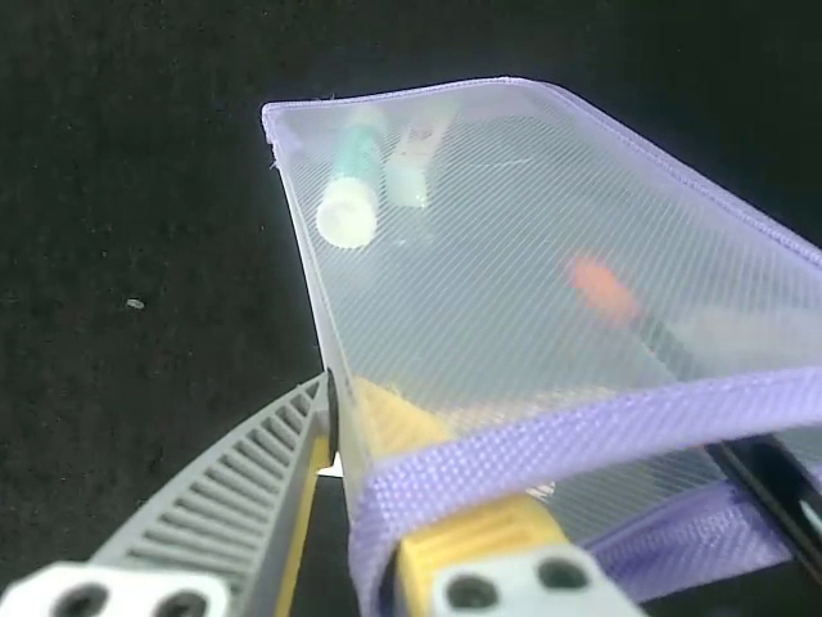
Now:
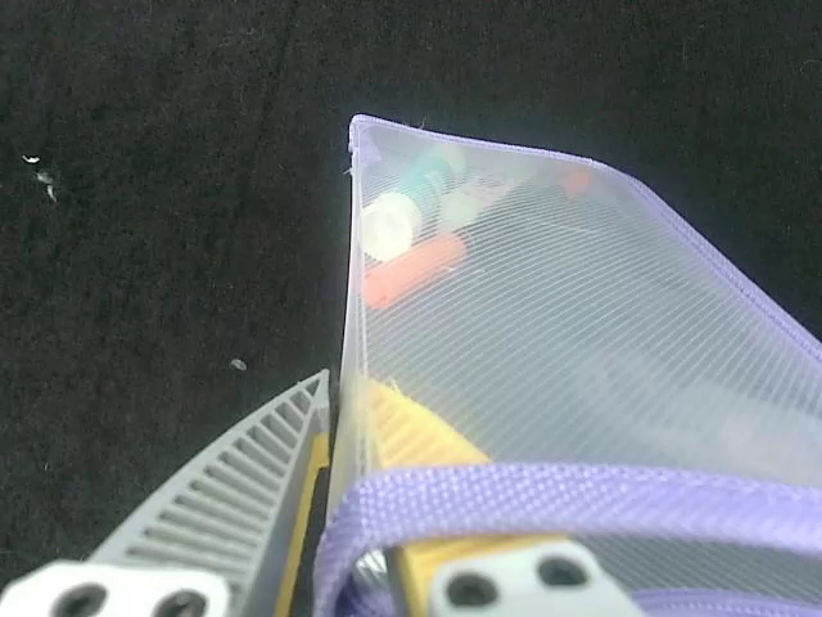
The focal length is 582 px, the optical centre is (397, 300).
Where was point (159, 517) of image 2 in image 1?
on the gripper
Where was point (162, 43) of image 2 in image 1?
out of view
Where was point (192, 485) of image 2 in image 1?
on the gripper
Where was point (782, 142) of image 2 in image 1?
out of view
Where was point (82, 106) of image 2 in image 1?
out of view
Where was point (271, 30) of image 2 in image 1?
out of view
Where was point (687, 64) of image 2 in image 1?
out of view
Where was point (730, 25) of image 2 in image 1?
out of view
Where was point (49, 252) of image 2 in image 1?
out of view
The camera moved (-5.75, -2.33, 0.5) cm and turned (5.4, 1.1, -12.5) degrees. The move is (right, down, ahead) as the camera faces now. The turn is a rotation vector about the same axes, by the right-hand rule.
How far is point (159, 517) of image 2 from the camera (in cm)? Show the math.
Match in image 1: it moves with the camera, so can't triangulate
Depth by eye: about 8.3 cm
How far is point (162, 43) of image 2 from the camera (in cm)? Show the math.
Match in image 1: out of view, so can't triangulate
Depth by eye: about 25.8 cm
